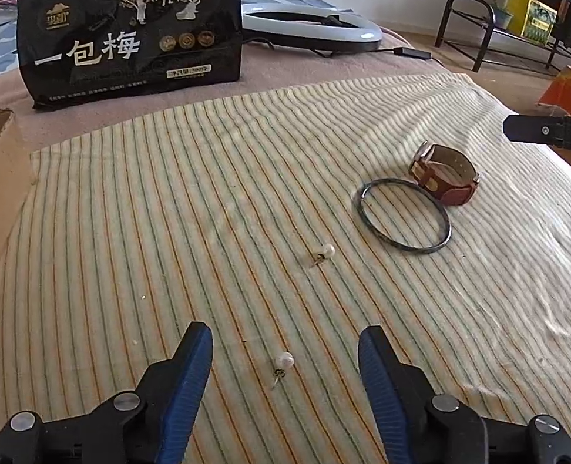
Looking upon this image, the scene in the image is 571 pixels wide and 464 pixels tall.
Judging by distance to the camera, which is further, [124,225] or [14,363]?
[124,225]

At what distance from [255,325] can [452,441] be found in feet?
0.422

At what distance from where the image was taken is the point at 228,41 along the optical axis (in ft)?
1.090

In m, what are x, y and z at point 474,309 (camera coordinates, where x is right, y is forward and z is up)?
(0.118, 0.200, -0.048)

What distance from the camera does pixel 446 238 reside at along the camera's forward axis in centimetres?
23.4

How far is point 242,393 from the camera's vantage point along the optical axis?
0.154 meters

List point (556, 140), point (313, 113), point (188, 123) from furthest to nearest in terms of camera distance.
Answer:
point (313, 113) → point (188, 123) → point (556, 140)

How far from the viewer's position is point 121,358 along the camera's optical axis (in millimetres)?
156

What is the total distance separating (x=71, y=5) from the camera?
0.259 meters

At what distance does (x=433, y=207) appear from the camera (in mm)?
258

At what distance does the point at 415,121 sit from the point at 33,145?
14.46 inches

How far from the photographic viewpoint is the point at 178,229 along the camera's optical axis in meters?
0.215

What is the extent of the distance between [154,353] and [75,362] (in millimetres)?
42

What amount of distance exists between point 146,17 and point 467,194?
1.109 ft

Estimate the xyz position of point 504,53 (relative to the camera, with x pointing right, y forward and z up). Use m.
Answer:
(1.501, 1.934, 1.232)

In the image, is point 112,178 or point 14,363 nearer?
point 14,363

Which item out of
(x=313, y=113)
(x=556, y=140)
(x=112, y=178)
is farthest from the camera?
(x=313, y=113)

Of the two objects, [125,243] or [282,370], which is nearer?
[282,370]

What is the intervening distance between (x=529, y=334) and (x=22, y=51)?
49.2 cm

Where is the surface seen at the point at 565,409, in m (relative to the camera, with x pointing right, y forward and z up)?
(0.173, 0.152, -0.107)

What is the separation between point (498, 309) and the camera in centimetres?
20.1

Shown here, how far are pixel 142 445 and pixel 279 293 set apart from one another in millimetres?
134

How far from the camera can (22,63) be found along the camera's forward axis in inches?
10.31
